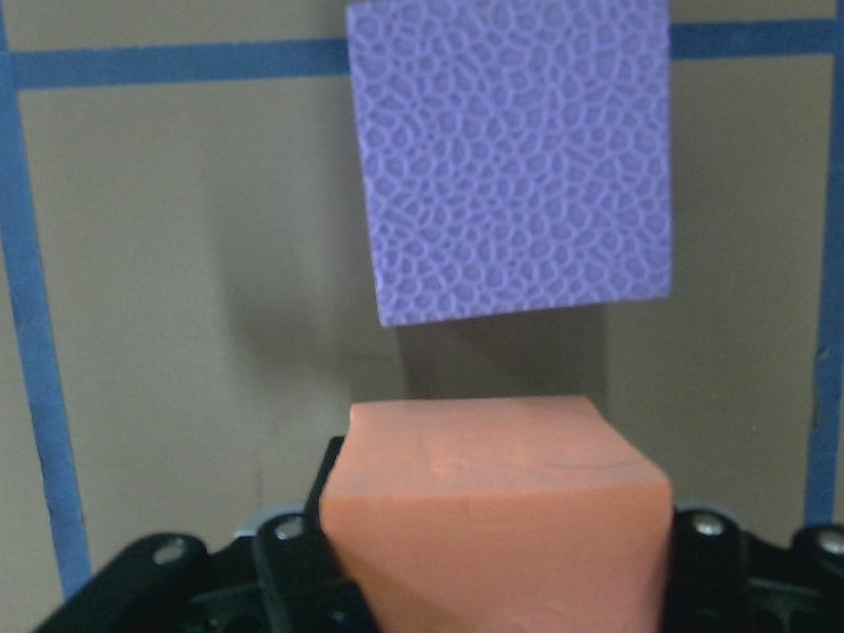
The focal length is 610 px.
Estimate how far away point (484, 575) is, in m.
0.108
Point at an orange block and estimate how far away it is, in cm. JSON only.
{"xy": [496, 516], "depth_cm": 10.7}
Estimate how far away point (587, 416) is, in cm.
14.1
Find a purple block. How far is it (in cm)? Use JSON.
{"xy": [516, 158], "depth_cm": 11.1}
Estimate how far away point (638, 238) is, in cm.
11.4
